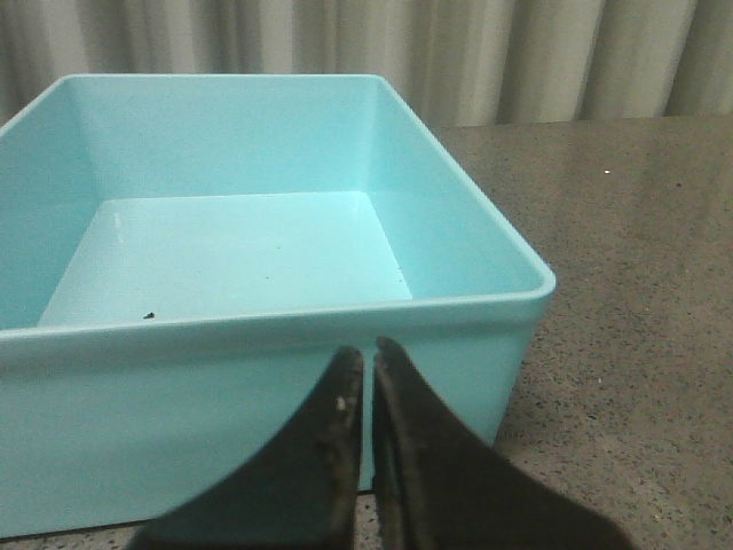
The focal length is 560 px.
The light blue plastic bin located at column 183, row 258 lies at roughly 15.4in from the camera.
